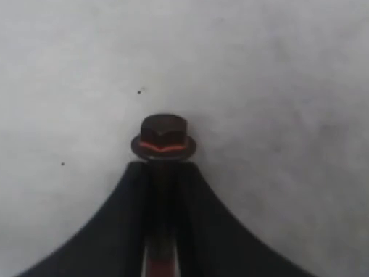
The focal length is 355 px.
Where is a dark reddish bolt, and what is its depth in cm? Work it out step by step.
Position in the image: (163, 136)
Edges: (134, 136), (191, 136)
Span in the image = 191 - 134 = 57 px
Actual span ≈ 1.8 cm
Distance from the camera = focal length · actual span / span in the image = 355 · 1.8 / 57 = 11.2 cm
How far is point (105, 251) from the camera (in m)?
0.07
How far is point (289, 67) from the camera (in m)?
0.11
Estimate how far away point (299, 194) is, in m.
0.12
